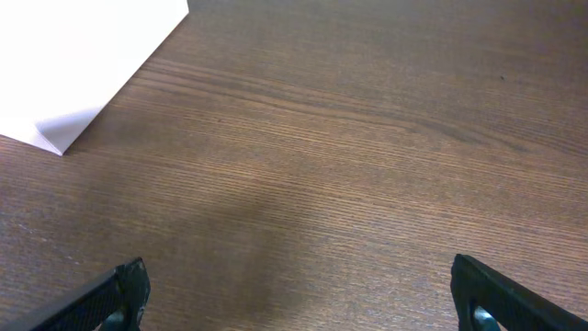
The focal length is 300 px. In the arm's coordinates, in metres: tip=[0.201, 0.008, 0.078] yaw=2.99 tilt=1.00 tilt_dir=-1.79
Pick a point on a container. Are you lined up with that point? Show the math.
Container: pixel (84, 55)
Going straight down, the gripper lands at: (274, 308)
Gap right in the image ≈ -0.135 m
Gap up in the image ≈ 0.144 m
Image right, in the arm's axes = (cos(yaw), sin(yaw)) = (cos(2.99), sin(2.99)) = (-0.989, 0.151)
Image up, in the arm's axes = (-sin(yaw), cos(yaw)) = (-0.151, -0.989)
Move = gap right × image right + gap up × image up = -0.135 × (-0.989, 0.151) + 0.144 × (-0.151, -0.989) = (0.112, -0.163) m
New position = tip + move = (0.201, 0.008) + (0.112, -0.163) = (0.313, -0.155) m
Length of the move = √(0.112² + (-0.163)²) = 0.198 m
Lined up (within 0.02 m)? 0.198 ≥ 0.02, so no
